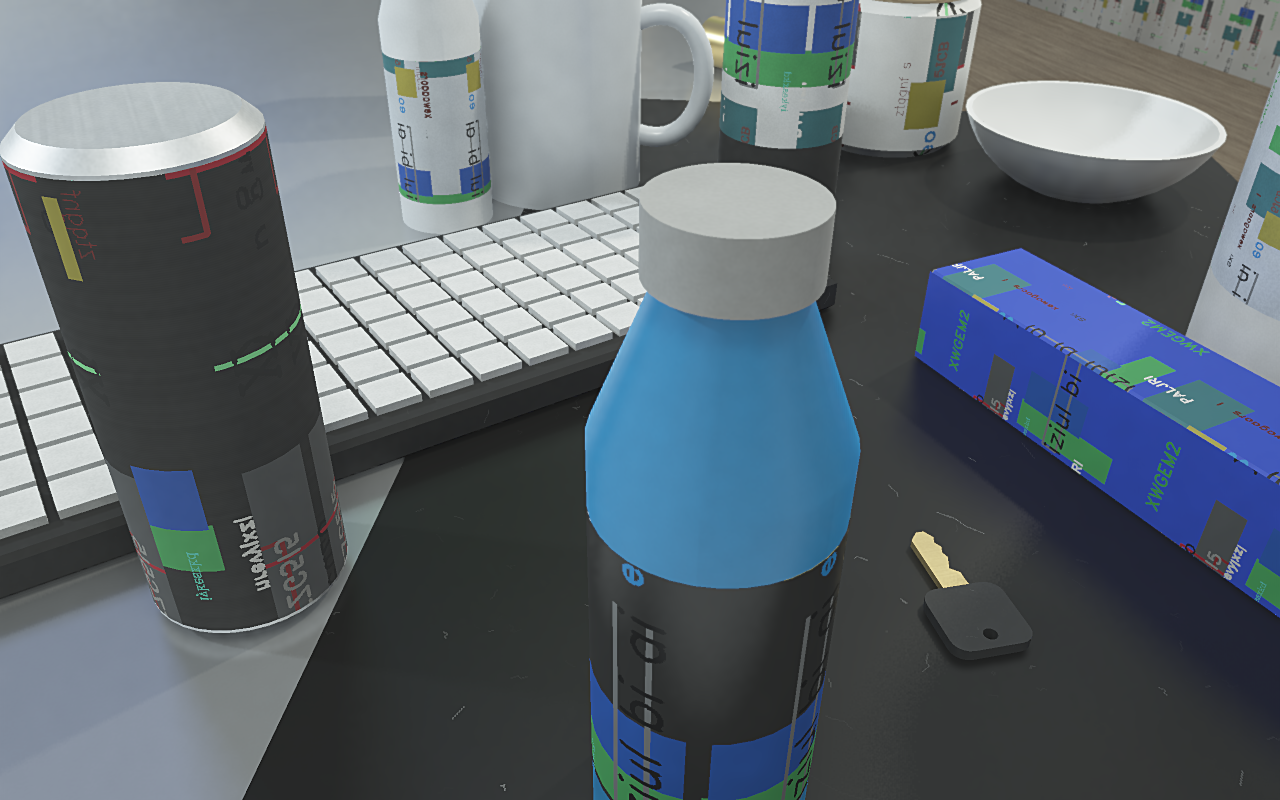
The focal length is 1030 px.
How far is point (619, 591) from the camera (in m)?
0.180
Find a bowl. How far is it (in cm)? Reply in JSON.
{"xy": [1091, 132], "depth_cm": 58.0}
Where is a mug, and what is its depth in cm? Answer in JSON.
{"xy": [575, 95], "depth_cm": 48.4}
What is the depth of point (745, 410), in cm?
15.8
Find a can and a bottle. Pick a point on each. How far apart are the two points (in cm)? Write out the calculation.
Can: at (186, 341), depth ≈ 22.4 cm
Bottle: at (718, 495), depth ≈ 16.1 cm
Difference in the image plane ≈ 11.5 cm
Depth difference = 22.4 − 16.1 = 6.3 cm
Distance = √(difference in the image plane² + depth difference²) = √(11.5² + 6.3²) = 13.1 cm
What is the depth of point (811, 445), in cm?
16.3
